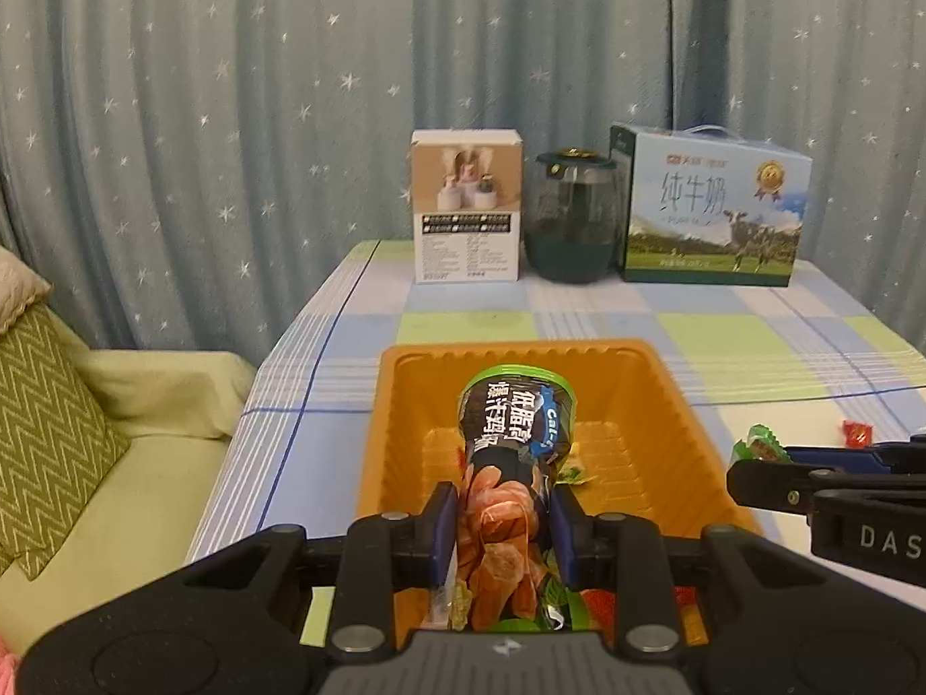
Someone ordered these by distance from the lens, farthest first: the dark jar located at <573, 223>, then the long dark snack pack located at <513, 458>. Is that correct or wrong?
A. wrong B. correct

B

If the milk carton located at <715, 206> were nudged away from the picture's centre line, which way would it travel, left or right?
A. right B. left

A

